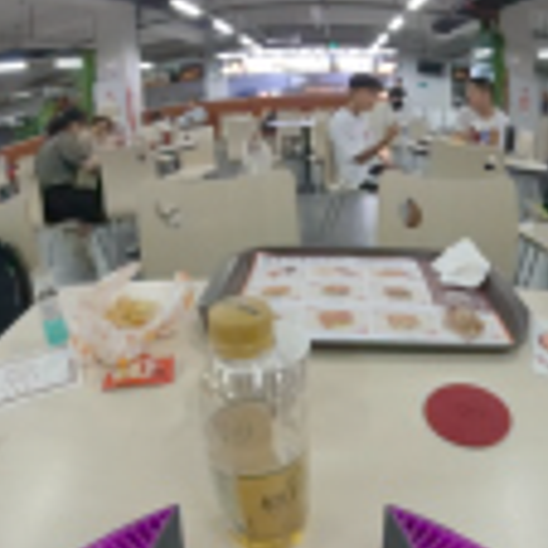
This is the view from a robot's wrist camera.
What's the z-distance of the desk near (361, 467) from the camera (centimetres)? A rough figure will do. About 31 centimetres.
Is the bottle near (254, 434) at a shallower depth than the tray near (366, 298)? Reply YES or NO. YES
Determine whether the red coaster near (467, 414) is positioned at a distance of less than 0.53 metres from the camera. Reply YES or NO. YES
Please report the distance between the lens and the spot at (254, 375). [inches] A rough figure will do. It's about 7 inches away.
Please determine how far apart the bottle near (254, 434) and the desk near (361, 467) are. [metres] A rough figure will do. About 0.16 metres, straight-line.
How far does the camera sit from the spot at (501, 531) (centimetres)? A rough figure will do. It's 24 centimetres away.
